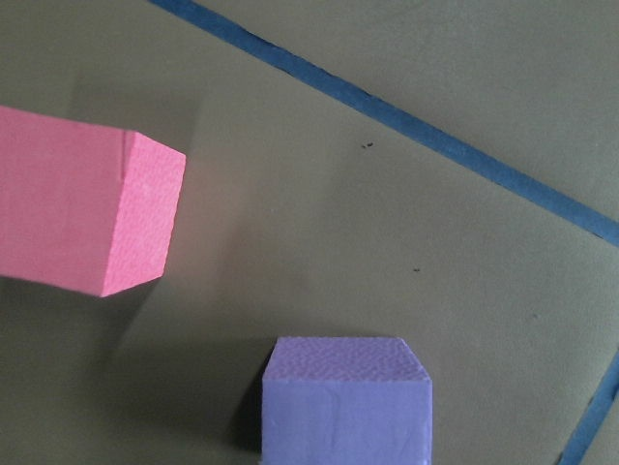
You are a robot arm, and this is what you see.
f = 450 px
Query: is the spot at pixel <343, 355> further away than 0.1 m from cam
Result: Yes.
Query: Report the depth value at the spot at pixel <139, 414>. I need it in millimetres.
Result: Around 221 mm.
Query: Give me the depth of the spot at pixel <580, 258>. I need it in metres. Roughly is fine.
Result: Around 0.22 m.
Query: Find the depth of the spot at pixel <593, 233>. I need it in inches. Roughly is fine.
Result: Around 8 in.
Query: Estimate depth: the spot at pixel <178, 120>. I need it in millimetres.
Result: Around 218 mm.
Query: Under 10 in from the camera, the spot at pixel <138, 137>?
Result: Yes.
